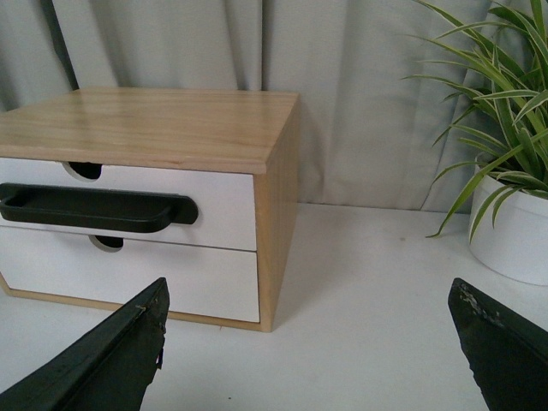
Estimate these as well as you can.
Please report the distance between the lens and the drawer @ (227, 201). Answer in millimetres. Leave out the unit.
294
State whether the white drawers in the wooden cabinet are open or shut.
Both shut
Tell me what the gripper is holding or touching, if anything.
The gripper is not holding or touching anything.
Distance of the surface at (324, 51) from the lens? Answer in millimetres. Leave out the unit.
471
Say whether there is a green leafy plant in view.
Yes, there is a green leafy plant on the right.
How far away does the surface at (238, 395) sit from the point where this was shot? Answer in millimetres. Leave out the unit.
321
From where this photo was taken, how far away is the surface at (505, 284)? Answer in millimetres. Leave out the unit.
445
